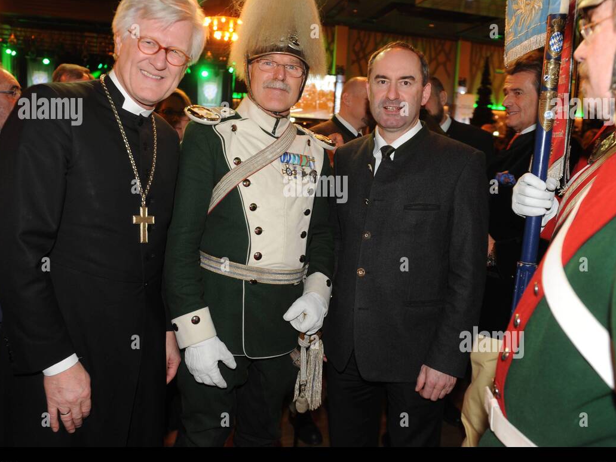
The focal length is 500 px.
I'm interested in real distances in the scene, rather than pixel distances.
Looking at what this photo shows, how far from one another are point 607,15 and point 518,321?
629 millimetres

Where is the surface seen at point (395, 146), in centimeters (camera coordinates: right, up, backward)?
(35, 34, -202)

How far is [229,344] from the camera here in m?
1.86

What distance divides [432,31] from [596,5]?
12.3m

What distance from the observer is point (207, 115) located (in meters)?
1.88

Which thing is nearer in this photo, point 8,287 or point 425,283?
point 8,287

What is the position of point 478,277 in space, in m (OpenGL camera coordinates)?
(0.64, -0.18, -1.89)

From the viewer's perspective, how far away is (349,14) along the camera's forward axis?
11.1 metres

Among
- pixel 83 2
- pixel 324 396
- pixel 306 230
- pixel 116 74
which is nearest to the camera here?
pixel 116 74

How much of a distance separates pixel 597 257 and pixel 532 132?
2.25 metres

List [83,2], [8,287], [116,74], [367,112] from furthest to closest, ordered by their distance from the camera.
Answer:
[83,2], [367,112], [116,74], [8,287]

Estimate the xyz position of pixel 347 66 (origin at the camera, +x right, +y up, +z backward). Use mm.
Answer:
(958, 3998, -12016)

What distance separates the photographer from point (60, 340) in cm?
144

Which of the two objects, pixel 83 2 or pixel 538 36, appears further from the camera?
pixel 83 2

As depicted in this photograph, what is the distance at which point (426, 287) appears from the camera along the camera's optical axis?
196cm

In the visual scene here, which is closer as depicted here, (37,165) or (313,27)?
(37,165)

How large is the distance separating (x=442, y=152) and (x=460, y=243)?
1.22 feet

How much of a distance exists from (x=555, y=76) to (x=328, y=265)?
3.46 feet

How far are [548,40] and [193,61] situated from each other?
1174 mm

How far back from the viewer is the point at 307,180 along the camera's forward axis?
197 centimetres

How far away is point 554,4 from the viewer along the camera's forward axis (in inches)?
57.1

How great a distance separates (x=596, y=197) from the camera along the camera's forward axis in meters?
0.94

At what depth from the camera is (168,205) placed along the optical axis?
177 centimetres
